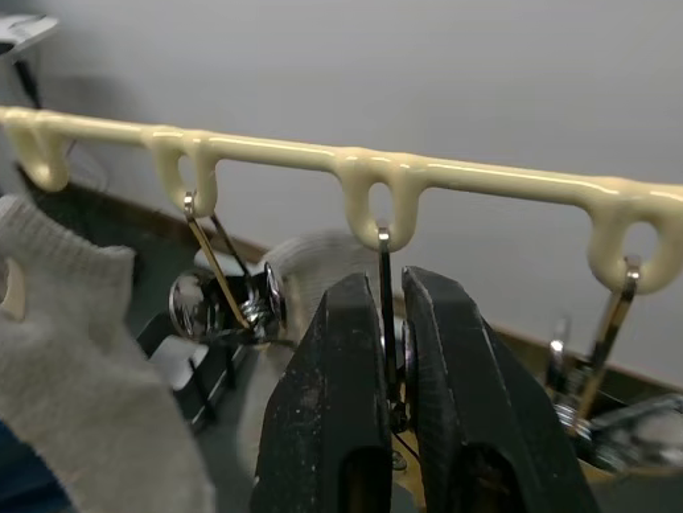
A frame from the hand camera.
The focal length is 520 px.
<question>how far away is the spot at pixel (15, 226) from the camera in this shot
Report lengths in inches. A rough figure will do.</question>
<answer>6in.</answer>
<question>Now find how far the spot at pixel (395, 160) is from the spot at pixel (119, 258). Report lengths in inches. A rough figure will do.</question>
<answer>6in.</answer>
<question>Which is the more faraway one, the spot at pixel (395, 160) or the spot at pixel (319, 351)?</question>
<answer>The spot at pixel (395, 160).</answer>
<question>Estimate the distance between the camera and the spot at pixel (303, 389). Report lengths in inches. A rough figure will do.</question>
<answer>3in.</answer>
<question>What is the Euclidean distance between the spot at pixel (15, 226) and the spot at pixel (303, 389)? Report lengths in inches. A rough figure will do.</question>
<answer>5in.</answer>
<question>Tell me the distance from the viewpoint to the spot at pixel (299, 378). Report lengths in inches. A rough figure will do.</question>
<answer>3in.</answer>
